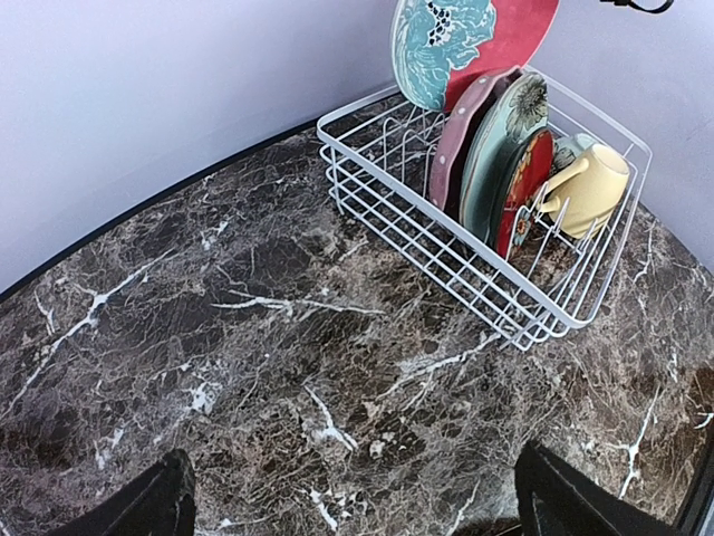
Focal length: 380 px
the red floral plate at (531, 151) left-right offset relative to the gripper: 18 cm to the right
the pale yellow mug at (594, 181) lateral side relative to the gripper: right
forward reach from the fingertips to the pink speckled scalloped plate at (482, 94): 28 cm
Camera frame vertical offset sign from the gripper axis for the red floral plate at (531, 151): up
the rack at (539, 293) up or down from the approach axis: down
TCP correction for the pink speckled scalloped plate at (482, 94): 12 cm to the right, then 11 cm up
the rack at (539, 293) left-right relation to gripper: right
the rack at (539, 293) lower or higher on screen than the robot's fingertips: higher
